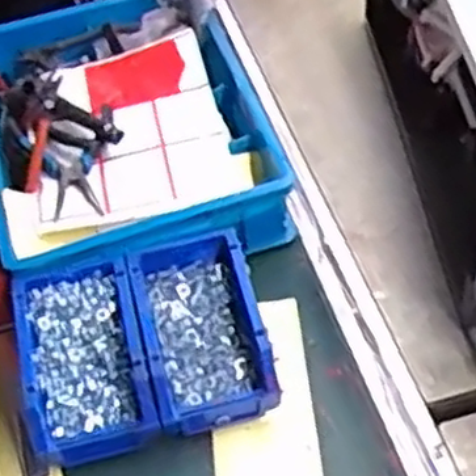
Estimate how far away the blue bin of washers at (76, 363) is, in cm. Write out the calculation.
Edges: (59, 269), (99, 459)
Physical size: about 16.6 cm
Size in pixels = sqrt((99 - 59)^2 + (459 - 269)^2) = 194 px
Focal length: about 870 px
Depth = focal length * physical size / size in pixels = 870 * 16.6 / 194 = 74.4 cm
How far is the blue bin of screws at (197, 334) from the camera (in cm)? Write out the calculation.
Edges: (181, 239), (226, 424)
Physical size: about 16.5 cm
Size in pixels = sqrt((226 - 181)^2 + (424 - 239)^2) = 190 px
Depth = focal length * physical size / size in pixels = 870 * 16.5 / 190 = 75.6 cm
